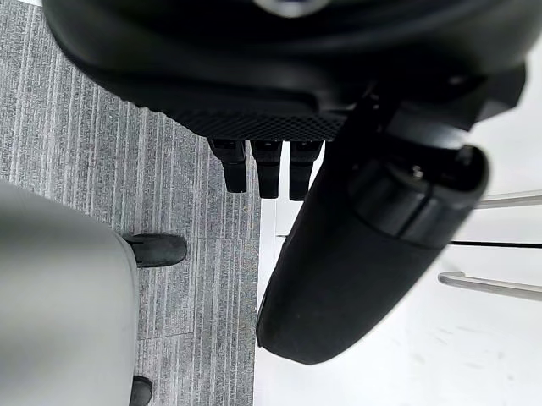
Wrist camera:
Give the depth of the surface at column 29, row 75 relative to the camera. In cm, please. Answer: 46.2 cm
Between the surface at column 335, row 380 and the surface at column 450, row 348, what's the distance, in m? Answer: 0.191 m
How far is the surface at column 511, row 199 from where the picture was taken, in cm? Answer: 17.8 cm
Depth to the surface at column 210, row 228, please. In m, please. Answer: 0.593 m
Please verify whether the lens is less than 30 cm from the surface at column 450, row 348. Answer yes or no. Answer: yes
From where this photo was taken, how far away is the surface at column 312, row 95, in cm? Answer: 4.9 cm
